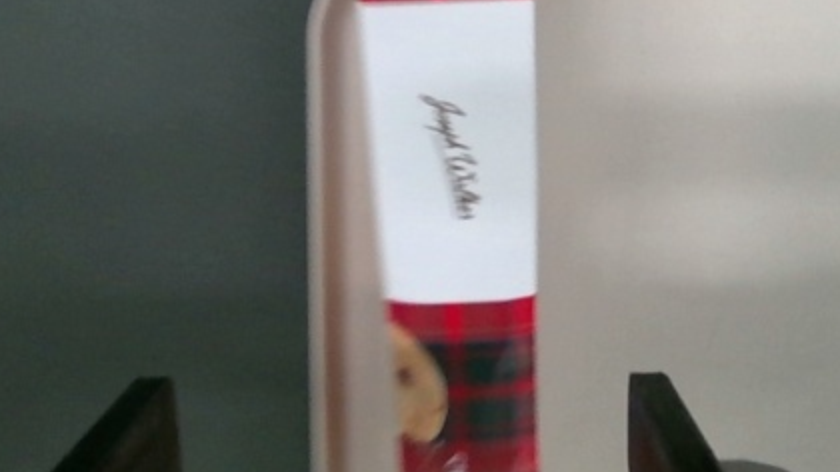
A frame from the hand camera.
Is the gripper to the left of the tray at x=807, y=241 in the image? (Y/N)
Y
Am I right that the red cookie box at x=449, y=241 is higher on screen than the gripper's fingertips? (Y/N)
Y
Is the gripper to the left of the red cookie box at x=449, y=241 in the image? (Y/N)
Y
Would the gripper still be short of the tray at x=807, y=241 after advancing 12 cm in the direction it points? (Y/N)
N
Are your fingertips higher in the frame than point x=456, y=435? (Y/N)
Y
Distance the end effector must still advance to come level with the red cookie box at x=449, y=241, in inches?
0.6
